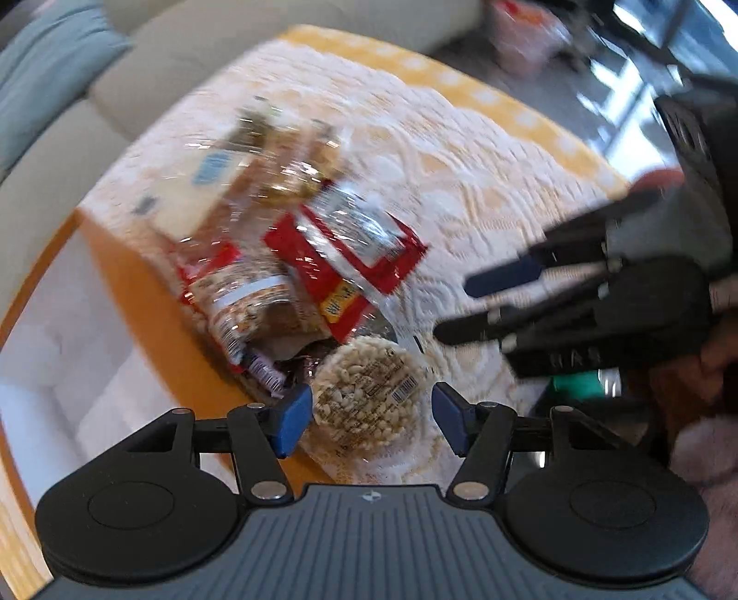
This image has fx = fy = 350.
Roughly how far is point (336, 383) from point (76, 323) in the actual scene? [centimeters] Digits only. 28.2
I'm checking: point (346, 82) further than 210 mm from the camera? Yes
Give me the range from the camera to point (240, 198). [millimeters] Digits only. 274
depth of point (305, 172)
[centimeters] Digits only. 28.7
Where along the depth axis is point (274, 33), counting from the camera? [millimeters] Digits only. 454
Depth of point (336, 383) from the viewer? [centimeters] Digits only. 20.8
